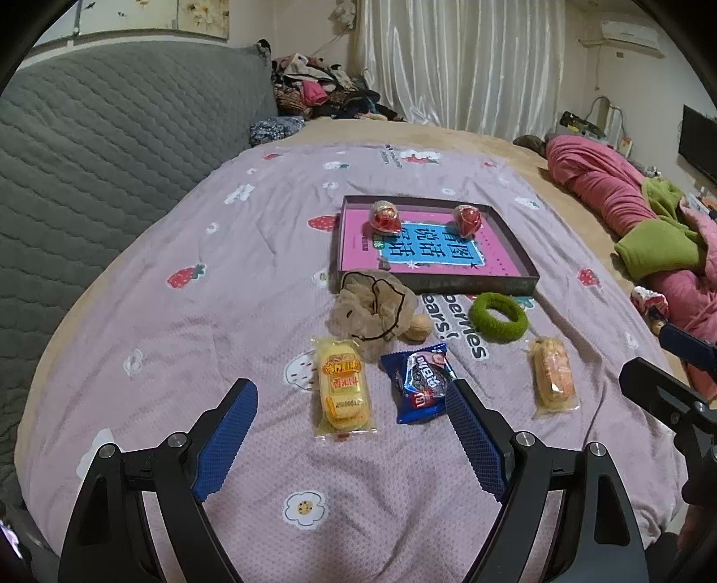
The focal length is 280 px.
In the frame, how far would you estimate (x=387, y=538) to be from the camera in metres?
0.162

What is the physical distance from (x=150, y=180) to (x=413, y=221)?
66.4 centimetres

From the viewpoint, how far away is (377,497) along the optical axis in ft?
0.612

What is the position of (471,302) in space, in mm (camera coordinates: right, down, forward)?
(161, -7, 358)

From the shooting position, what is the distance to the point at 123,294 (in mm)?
329

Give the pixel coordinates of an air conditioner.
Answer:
(630,33)

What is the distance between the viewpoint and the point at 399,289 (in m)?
0.305

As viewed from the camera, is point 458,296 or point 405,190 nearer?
point 458,296

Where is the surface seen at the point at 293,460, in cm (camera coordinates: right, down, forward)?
(-5.2, 13.1, 20.7)

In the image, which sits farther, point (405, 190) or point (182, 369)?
point (405, 190)

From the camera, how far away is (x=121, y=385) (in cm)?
22.9

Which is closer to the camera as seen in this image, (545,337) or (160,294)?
(545,337)

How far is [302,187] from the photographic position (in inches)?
22.98

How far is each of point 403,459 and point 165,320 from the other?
1.072 feet

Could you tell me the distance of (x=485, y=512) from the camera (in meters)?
0.165

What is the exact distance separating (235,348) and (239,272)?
0.448ft

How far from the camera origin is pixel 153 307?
0.316 m

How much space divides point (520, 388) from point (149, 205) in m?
0.831
